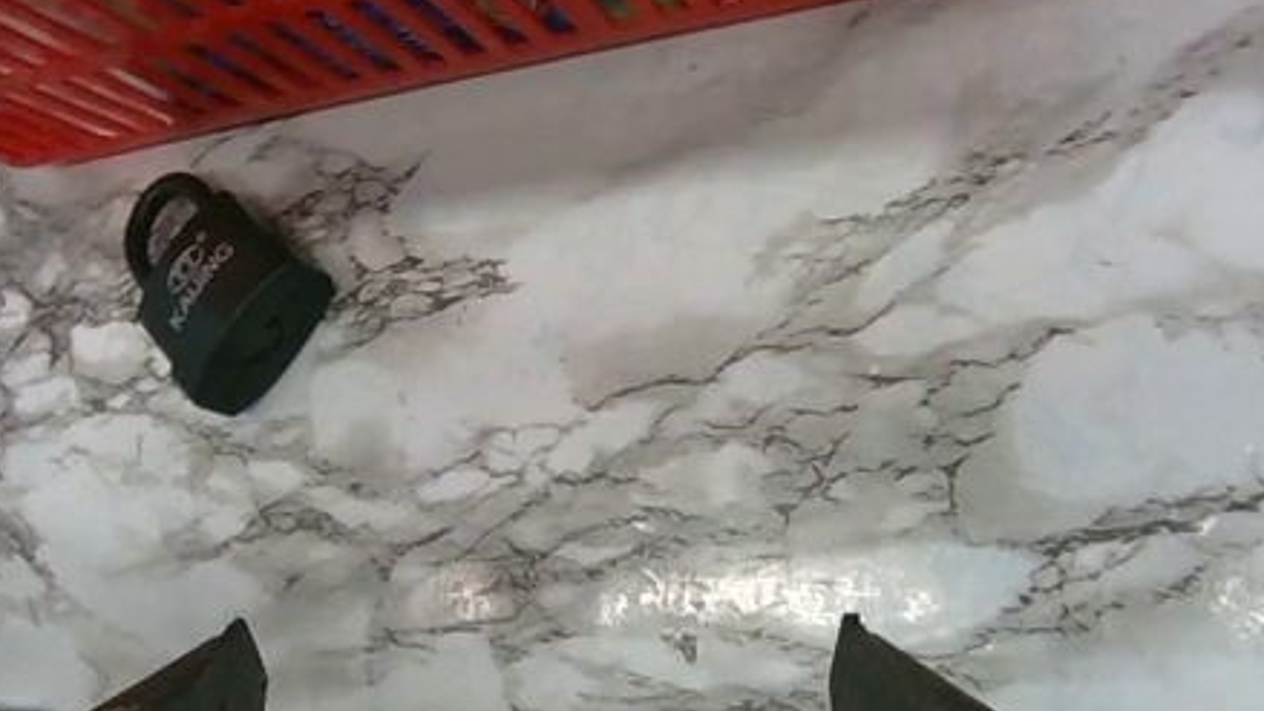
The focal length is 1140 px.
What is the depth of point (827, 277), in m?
0.289
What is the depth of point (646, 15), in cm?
29.8
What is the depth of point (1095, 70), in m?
0.267
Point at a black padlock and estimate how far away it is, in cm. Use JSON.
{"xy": [223, 289], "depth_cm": 34.2}
